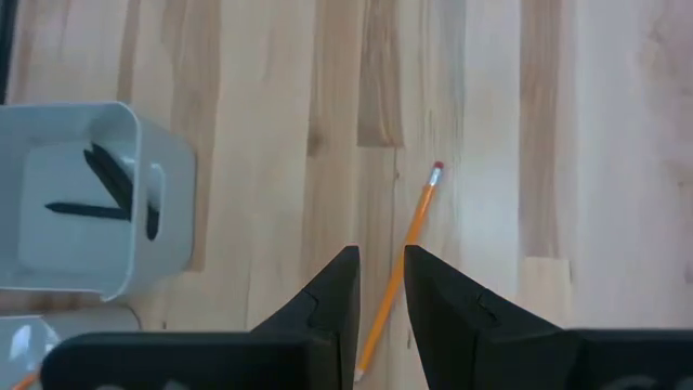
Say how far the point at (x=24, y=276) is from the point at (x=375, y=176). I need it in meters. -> 0.342 meters
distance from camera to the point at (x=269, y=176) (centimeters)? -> 30.9 centimeters
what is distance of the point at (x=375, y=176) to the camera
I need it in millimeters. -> 296 millimeters
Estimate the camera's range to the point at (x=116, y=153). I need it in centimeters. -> 32.6 centimeters
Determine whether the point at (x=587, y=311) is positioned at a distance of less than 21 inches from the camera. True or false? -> true
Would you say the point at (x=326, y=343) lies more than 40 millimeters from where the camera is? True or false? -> true
